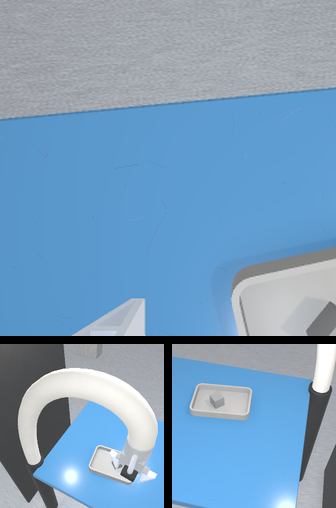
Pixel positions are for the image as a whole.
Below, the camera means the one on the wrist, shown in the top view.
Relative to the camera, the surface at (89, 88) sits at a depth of 1040 millimeters.
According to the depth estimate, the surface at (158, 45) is 994 millimeters from the camera.
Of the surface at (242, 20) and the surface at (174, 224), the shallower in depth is the surface at (174, 224).
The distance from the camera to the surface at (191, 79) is 992 millimeters.
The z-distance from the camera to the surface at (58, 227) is 399 millimeters.
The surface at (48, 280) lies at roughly 409 millimeters from the camera.
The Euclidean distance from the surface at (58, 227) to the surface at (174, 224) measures 109 millimeters.
